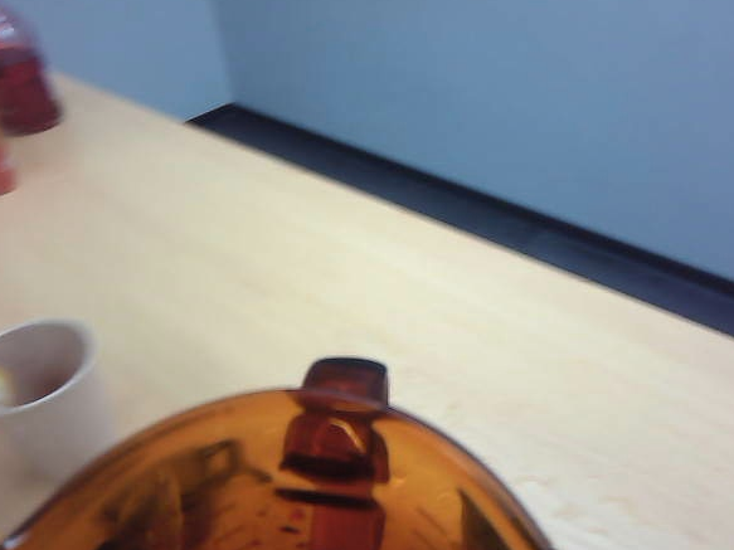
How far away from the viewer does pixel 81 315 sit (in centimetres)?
50.7

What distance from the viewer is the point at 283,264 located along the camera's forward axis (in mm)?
557

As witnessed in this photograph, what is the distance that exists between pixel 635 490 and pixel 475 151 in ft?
5.24

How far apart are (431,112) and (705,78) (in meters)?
0.81

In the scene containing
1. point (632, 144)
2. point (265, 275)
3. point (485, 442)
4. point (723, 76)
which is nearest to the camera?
point (485, 442)

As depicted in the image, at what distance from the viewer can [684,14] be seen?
1.26m

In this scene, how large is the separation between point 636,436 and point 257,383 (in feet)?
0.91

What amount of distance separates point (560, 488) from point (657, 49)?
1.31 metres

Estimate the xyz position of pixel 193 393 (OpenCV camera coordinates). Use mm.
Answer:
(-131, 89, 436)

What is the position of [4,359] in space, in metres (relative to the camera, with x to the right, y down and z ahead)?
(-0.224, 0.052, 0.359)

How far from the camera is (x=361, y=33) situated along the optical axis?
6.190 feet

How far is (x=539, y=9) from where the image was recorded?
147.0 centimetres

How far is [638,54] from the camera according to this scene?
1.38 metres

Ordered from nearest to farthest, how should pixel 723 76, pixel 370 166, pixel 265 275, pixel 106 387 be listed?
pixel 106 387 → pixel 265 275 → pixel 723 76 → pixel 370 166

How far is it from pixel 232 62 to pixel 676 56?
1734 mm

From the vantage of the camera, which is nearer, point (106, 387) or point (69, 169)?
point (106, 387)

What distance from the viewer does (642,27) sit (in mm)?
1336

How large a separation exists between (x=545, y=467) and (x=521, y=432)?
0.03 metres

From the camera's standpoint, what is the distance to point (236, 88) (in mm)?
2509

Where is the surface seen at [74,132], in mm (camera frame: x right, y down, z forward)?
(-400, -195, 792)

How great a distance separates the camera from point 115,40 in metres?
2.05

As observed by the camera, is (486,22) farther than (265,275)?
Yes

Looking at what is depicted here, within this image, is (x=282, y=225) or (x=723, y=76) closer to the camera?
(x=282, y=225)
